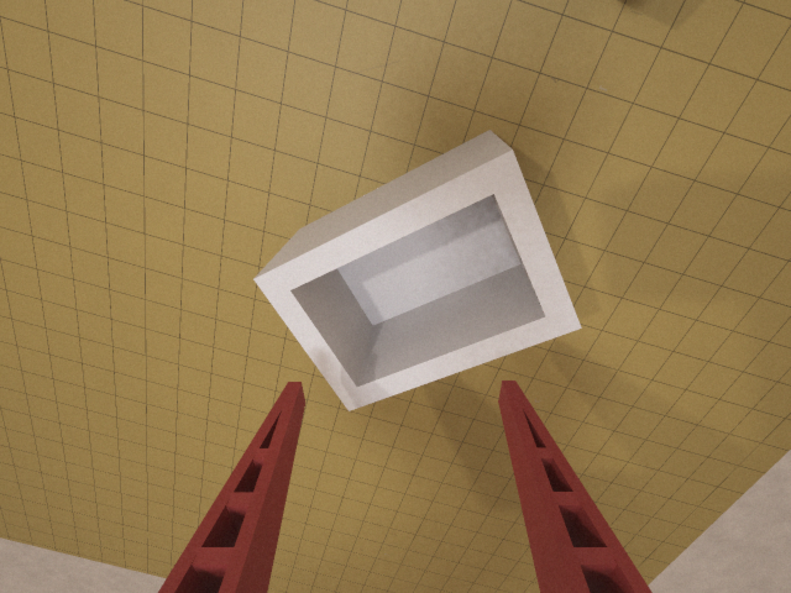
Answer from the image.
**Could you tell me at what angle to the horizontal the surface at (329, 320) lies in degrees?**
90

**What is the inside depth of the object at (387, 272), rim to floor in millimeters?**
41

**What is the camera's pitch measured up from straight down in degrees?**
28

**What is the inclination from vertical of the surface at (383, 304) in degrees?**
90

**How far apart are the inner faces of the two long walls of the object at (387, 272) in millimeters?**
42

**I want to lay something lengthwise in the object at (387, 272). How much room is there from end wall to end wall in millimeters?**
67

